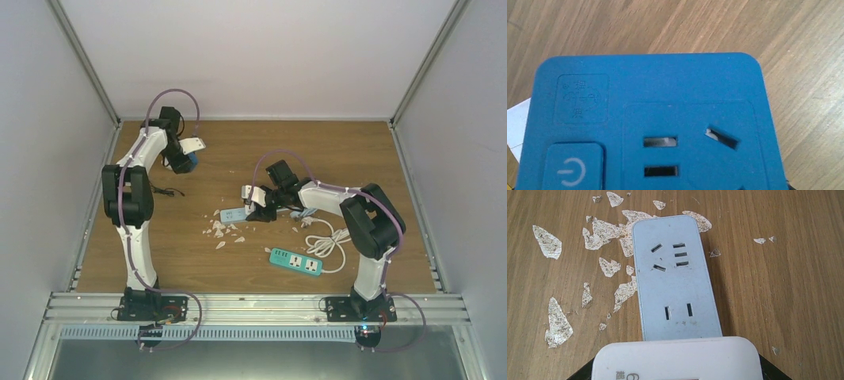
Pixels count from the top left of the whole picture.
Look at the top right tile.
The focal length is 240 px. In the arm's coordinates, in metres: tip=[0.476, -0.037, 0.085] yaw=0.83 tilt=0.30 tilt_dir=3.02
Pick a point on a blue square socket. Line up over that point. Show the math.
Blue square socket: at (652, 110)
Going straight down, the gripper lands at: (670, 112)
Offset right in the picture: about 0.006 m (measured parallel to the ground, though from here the point appears left of the landing spot)
Offset up in the picture: about 0.034 m
Picture right, in the arm's axes = (cos(yaw), sin(yaw)) = (cos(0.83), sin(0.83)) = (0.675, 0.738)
Picture up, in the arm's axes = (-sin(yaw), cos(yaw)) = (-0.738, 0.675)
Move = offset right * picture right + offset up * picture up = 0.006 * (0.675, 0.738) + 0.034 * (-0.738, 0.675) = (-0.021, 0.027) m
Goal = tip + move = (0.476, -0.037) + (-0.021, 0.027) = (0.455, -0.010) m
Length of the move = sqrt((-0.021)^2 + 0.027^2) = 0.034 m
Lined up before moving (within 0.02 m)? 0.034 >= 0.02, so no
